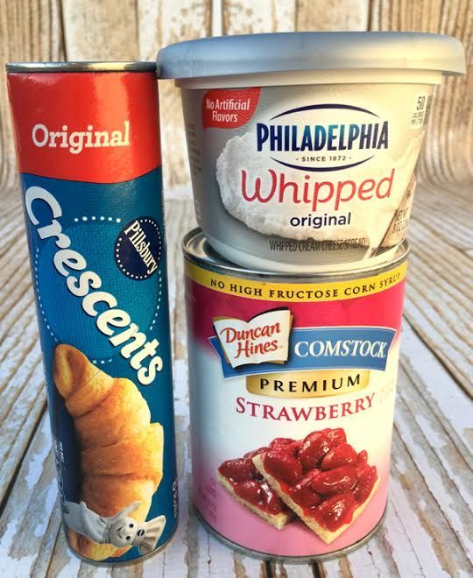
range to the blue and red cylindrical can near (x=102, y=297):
39 centimetres.
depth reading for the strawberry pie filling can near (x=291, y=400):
40 centimetres.
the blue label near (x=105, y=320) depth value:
39 centimetres.
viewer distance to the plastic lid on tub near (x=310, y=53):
35 centimetres.
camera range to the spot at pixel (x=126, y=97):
37 centimetres.
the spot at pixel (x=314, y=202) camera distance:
37 centimetres.
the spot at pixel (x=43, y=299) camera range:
39 centimetres.
